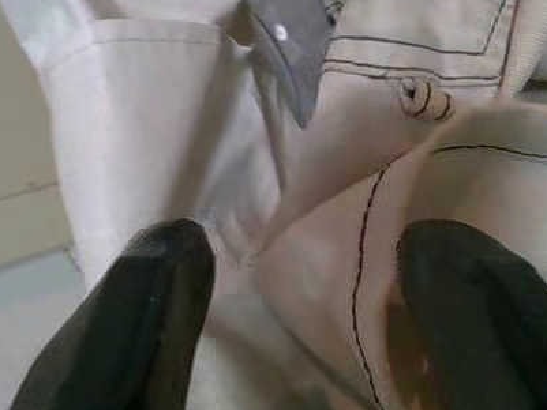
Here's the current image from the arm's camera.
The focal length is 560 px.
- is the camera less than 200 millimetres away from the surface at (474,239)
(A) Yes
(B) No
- (A) Yes
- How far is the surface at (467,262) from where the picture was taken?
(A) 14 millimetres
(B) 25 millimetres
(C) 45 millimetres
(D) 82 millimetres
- (D) 82 millimetres
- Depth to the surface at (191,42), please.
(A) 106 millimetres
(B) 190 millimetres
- (B) 190 millimetres
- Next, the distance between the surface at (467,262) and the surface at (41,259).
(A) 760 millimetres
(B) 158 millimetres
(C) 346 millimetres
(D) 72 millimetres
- (C) 346 millimetres
